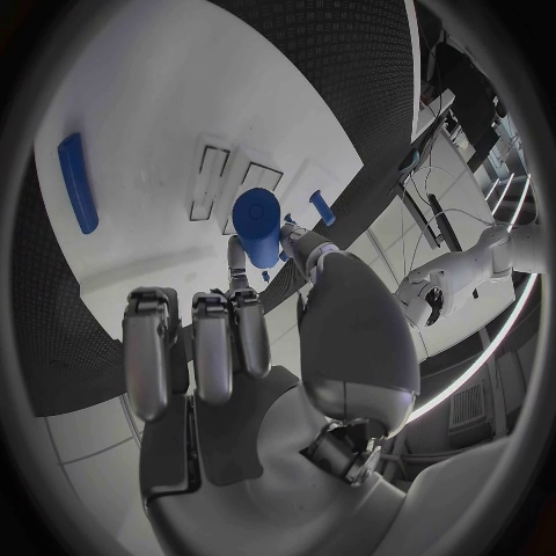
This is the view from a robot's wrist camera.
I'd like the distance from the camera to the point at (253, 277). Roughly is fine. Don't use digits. thirty-three centimetres
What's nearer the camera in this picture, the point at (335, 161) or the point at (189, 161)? the point at (189, 161)
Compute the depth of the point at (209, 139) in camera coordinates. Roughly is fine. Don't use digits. nine centimetres
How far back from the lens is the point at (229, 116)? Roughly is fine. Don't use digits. eight centimetres
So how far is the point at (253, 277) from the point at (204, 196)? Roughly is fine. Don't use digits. twenty-three centimetres
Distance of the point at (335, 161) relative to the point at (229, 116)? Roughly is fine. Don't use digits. sixteen centimetres
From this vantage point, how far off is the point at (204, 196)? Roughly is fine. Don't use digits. eleven centimetres
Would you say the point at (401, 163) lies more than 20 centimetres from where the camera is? yes
